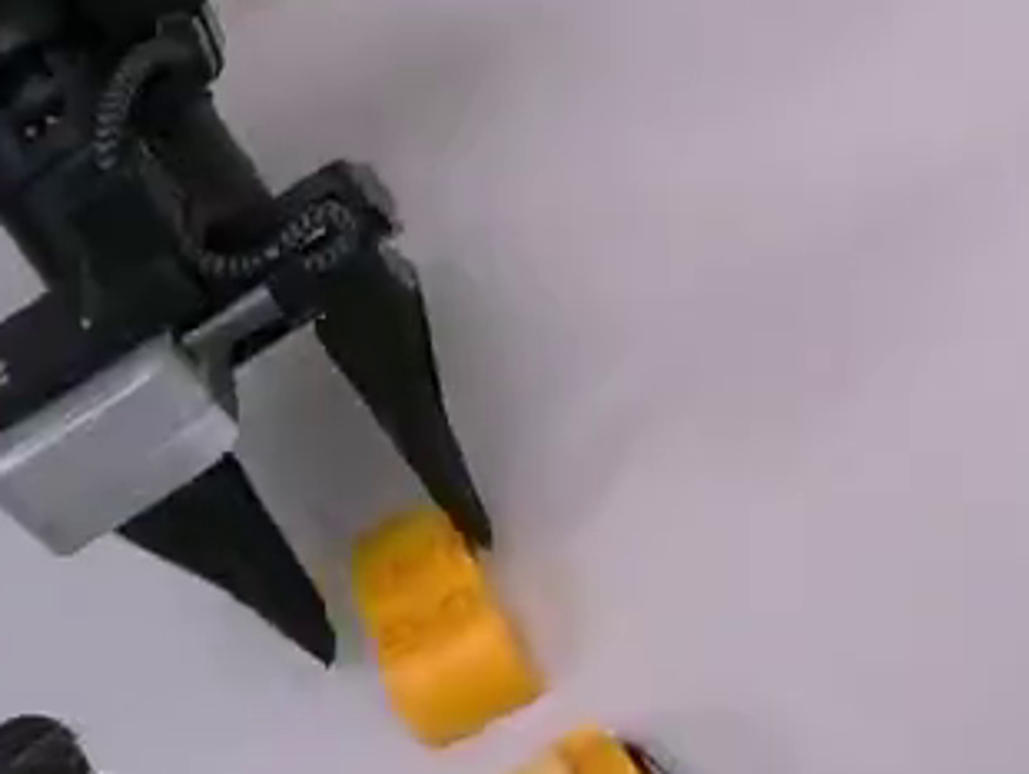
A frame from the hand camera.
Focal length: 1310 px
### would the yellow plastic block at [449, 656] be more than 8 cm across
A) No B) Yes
A)

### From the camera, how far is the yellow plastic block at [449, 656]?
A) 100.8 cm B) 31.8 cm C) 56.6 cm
B)

